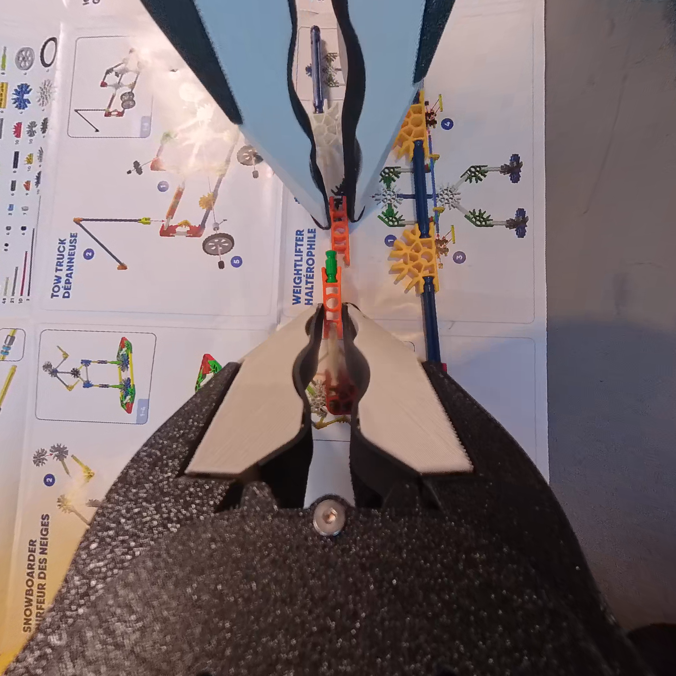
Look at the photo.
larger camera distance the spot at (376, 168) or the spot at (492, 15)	spot at (492, 15)
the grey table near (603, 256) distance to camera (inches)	5.9
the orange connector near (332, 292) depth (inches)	6.2
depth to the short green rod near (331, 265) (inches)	5.8
